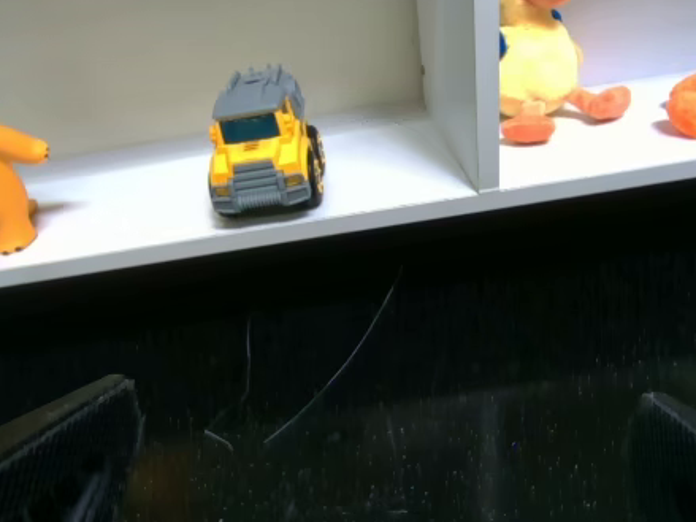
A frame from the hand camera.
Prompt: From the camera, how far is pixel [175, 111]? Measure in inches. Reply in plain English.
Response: The estimated depth of pixel [175, 111] from the camera is 18.0 inches.

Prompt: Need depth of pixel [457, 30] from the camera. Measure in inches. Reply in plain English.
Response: The camera sees pixel [457, 30] at a depth of 11.1 inches.

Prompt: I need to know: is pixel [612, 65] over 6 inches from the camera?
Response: Yes.

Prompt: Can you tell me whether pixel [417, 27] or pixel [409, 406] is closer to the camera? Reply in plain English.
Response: Weighing pixel [417, 27] against pixel [409, 406] for camera distance, the nearer is pixel [409, 406].

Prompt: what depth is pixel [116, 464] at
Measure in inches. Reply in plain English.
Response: The estimated depth of pixel [116, 464] from the camera is 3.7 inches.

